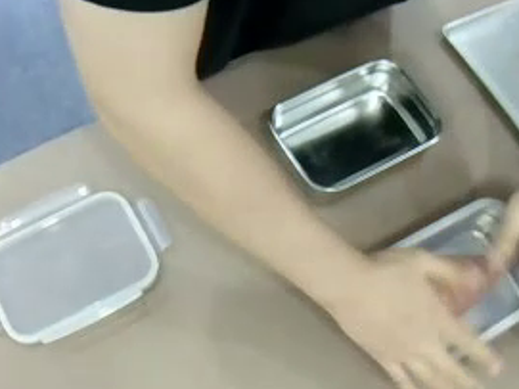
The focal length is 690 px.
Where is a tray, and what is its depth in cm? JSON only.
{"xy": [366, 119], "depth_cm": 82.7}
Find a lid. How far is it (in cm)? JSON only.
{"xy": [75, 257], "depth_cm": 77.1}
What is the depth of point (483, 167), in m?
0.802
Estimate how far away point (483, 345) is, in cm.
64.0
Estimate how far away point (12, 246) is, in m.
0.778
